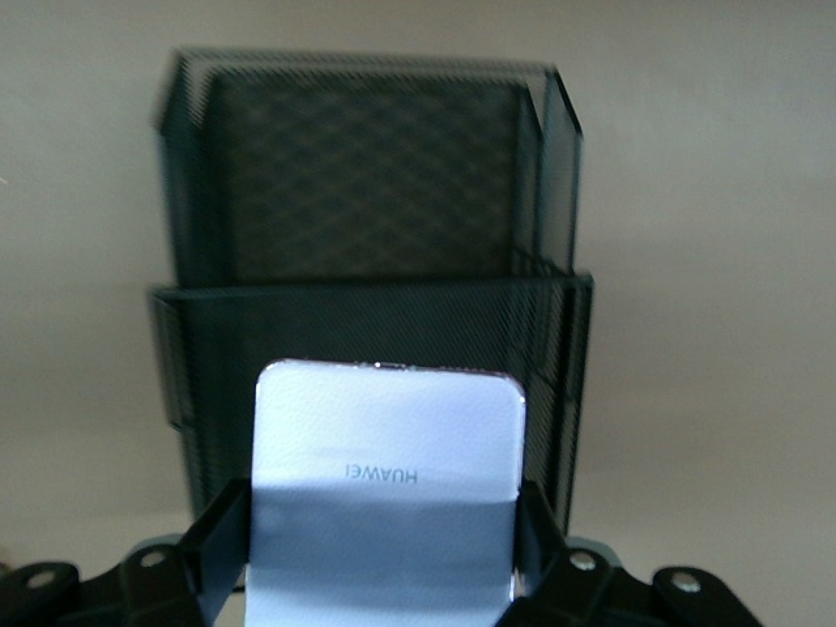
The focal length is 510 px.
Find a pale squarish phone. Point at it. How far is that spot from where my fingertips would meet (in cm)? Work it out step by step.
Where the fingertips would meet: at (387, 499), depth ≈ 16.4 cm
Pale squarish phone: at (387, 466), depth ≈ 13.6 cm
Forward = object depth − fingertip depth = 13.6 − 16.4 = -2.8 cm
Right of the fingertips ≈ 0.2 cm
Down from the fingertips ≈ -1.9 cm
Distance = √(forward² + right² + down²) = √((-2.8)² + 0.2² + (-1.9)²) = 3.4 cm
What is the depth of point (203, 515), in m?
0.128
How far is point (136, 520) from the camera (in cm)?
46.0
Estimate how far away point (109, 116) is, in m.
0.372
